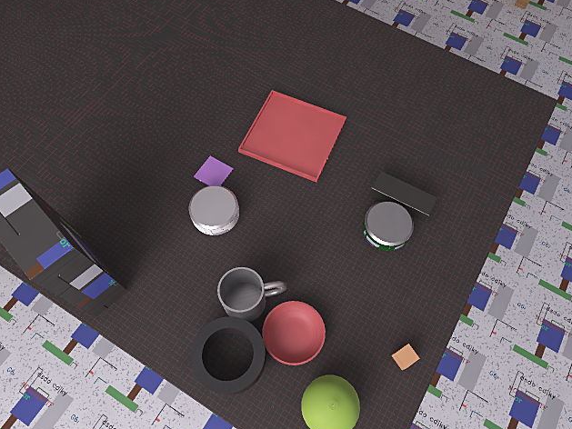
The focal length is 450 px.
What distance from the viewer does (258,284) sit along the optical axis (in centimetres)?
72.0

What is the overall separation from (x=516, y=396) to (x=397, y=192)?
1021mm

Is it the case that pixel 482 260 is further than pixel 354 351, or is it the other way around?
pixel 482 260

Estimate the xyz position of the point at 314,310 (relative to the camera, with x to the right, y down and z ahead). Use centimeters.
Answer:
(4.5, 15.3, 71.1)

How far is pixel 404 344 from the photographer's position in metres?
0.714

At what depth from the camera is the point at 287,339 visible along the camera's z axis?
71.3cm

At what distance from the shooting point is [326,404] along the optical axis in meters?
0.607

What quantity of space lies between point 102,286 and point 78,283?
2.24 inches

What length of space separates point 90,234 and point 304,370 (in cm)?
43.4

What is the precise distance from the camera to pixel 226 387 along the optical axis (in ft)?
2.107

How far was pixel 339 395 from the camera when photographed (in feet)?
2.008

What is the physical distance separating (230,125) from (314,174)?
0.643ft

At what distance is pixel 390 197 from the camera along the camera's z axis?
0.793 meters

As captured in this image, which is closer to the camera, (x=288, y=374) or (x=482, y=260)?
(x=288, y=374)

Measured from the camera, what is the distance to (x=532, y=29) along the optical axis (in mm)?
2060

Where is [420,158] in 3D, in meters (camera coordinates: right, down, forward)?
(0.260, -0.108, 0.859)

